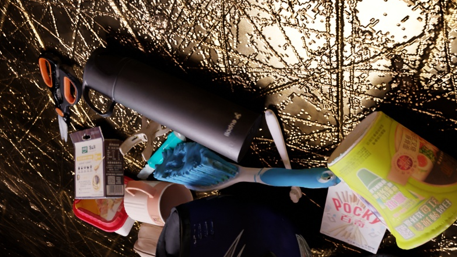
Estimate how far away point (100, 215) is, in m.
1.03
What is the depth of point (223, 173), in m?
0.73
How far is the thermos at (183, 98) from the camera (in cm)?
72.0
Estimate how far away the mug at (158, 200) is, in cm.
97.5
